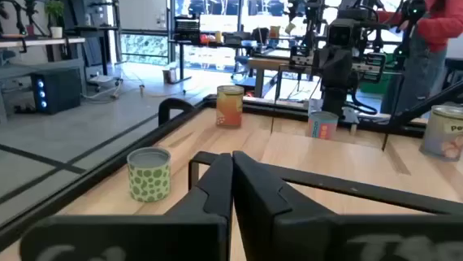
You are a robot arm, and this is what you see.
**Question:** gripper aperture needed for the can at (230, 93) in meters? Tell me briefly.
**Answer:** 0.06 m wide.

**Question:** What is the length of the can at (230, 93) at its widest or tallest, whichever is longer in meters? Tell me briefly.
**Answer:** 0.10 m.

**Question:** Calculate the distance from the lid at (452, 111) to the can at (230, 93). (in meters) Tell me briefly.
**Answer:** 0.45 m

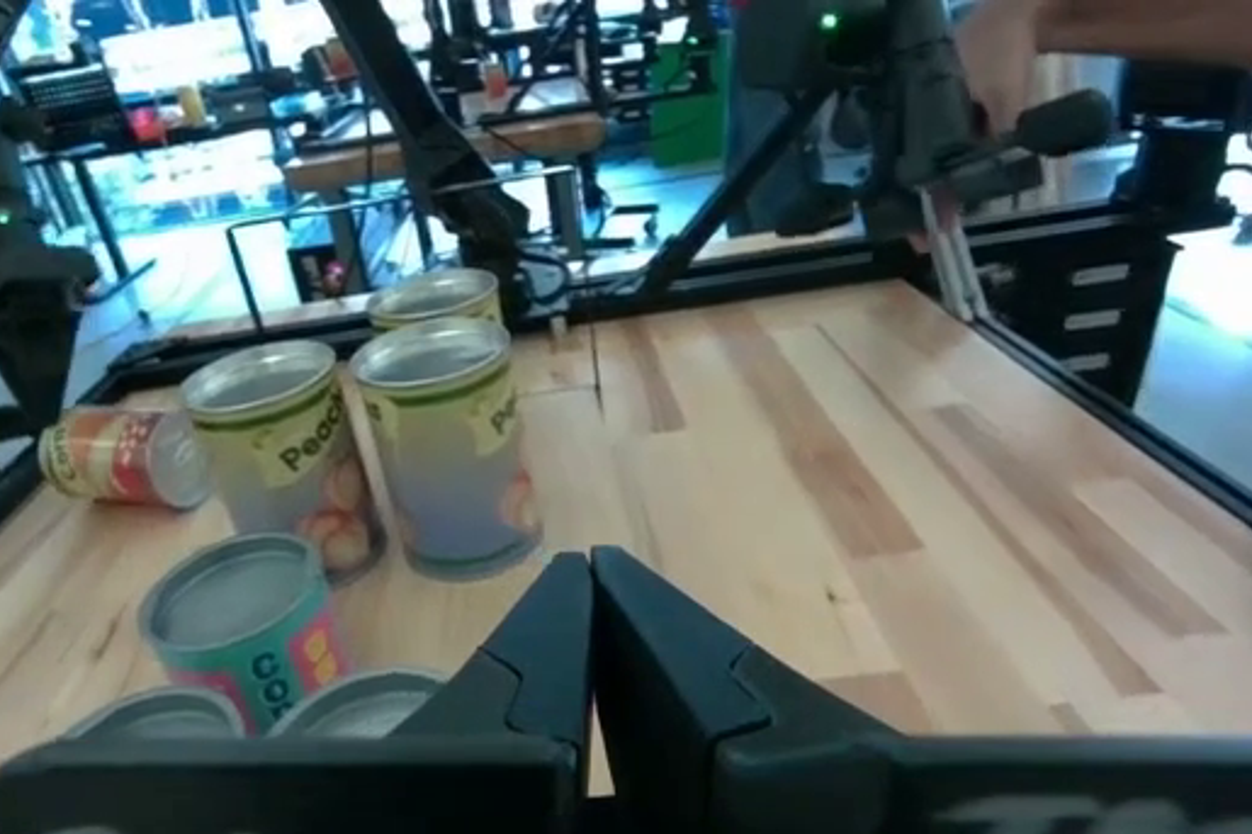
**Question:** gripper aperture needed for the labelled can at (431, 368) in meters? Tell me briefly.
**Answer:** 0.06 m wide.

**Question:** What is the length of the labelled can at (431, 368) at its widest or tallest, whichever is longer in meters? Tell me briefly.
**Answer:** 0.12 m.

